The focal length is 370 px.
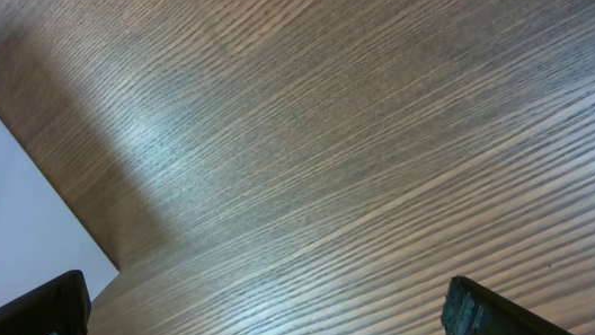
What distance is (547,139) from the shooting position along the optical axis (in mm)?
201

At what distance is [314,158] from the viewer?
0.223 meters

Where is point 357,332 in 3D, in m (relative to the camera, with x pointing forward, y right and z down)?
(0.263, 0.042, 0.115)

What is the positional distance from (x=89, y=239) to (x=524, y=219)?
291mm

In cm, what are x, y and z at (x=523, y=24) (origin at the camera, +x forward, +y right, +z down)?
(18.4, 11.1, -7.0)

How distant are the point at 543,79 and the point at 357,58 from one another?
0.094m

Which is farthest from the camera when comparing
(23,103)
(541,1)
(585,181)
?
(23,103)

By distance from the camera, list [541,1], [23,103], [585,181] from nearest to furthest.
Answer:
[541,1], [585,181], [23,103]

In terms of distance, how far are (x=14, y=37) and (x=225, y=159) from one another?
0.161m

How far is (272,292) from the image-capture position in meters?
0.262

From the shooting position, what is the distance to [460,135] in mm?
206

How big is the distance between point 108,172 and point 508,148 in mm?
251

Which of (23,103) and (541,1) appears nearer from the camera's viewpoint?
(541,1)

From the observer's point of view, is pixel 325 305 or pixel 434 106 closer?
pixel 434 106

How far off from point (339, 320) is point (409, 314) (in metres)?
0.047

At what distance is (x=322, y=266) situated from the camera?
24.8cm

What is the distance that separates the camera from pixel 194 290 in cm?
27.2

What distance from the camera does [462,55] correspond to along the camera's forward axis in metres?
0.192

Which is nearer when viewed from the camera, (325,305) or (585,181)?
(585,181)

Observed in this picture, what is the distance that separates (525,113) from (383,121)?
7.2 cm

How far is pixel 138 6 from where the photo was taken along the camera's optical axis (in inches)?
8.09

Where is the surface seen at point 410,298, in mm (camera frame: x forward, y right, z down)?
(247, 74, 85)

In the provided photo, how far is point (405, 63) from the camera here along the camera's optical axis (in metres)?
0.197
